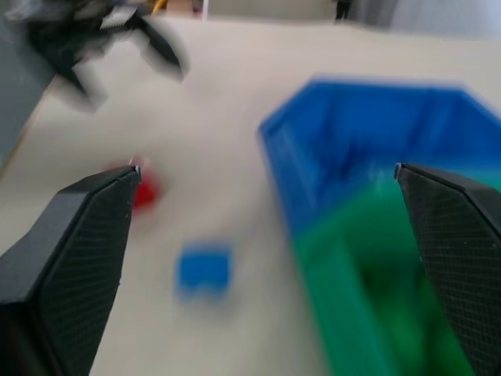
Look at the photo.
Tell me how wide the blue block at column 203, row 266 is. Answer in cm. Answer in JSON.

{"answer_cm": 3}

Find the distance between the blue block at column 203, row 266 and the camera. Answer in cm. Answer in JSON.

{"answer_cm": 22}

